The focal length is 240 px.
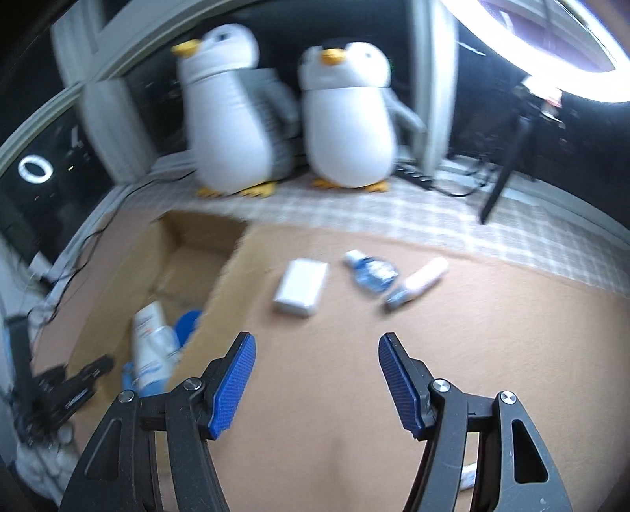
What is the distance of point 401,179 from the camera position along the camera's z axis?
0.336 metres

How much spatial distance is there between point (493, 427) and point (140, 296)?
35.7cm

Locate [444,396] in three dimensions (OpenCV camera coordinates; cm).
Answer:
(4.3, 4.1, 6.5)

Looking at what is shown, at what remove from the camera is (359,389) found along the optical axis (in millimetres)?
185

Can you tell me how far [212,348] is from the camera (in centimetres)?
18.8

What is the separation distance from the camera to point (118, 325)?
22.9 centimetres

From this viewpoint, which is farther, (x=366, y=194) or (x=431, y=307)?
(x=366, y=194)

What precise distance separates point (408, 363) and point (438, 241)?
218 mm

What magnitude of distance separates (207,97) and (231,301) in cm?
27.2

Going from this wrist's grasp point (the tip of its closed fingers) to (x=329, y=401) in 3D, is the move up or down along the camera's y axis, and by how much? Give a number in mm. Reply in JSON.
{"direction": "down", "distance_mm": 71}

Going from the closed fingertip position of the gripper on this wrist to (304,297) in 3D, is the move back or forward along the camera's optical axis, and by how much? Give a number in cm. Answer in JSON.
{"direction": "forward", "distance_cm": 8.9}

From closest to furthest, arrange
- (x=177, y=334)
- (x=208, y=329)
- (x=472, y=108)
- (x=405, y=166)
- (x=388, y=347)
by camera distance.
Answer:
(x=388, y=347) < (x=208, y=329) < (x=177, y=334) < (x=472, y=108) < (x=405, y=166)

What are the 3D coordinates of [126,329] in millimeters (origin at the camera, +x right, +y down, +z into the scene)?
(-247, 73, 240)

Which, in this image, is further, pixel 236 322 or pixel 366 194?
pixel 366 194

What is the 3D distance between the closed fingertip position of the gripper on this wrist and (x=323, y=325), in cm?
9.5

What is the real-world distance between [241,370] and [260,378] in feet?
0.401

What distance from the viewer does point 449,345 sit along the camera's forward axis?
19.2cm

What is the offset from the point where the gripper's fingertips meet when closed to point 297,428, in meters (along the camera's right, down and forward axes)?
(-0.017, 0.093, 0.043)

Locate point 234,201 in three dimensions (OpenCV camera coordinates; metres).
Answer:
(-0.129, -0.114, 0.358)

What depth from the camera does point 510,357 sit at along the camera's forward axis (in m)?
0.171

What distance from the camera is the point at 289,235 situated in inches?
11.57

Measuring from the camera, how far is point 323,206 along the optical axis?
0.320 meters

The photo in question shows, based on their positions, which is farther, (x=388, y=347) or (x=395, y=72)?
(x=395, y=72)

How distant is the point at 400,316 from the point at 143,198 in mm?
577

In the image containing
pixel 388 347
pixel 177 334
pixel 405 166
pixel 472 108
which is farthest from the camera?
pixel 405 166

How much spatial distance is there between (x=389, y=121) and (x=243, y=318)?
282mm

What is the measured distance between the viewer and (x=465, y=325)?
0.655 ft
